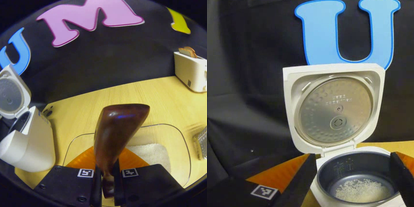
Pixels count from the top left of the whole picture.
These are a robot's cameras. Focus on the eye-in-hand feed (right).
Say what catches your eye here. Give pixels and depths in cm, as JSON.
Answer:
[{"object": "open rice cooker", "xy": [352, 179], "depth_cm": 39.6}]

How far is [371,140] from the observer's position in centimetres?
59.9

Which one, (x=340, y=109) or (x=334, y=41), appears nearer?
(x=340, y=109)

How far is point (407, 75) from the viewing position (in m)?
0.418

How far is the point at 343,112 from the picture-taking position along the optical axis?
35.5 centimetres

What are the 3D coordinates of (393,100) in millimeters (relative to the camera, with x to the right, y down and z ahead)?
(286, -7, 477)

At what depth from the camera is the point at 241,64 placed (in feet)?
1.868

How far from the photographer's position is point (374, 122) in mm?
397

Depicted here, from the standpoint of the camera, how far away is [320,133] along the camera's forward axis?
362mm

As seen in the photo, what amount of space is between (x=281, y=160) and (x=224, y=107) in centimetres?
39.0

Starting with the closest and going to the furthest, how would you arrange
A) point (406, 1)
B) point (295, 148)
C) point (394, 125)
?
point (406, 1), point (394, 125), point (295, 148)

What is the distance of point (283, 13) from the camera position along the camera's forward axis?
17.06 inches

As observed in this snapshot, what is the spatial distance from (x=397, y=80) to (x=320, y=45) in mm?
280

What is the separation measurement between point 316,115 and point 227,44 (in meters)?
0.520

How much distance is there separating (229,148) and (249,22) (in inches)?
23.72

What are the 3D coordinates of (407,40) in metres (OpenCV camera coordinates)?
(0.285, -0.216, 0.361)

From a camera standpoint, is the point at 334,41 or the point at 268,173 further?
the point at 334,41

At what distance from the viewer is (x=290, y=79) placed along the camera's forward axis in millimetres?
277
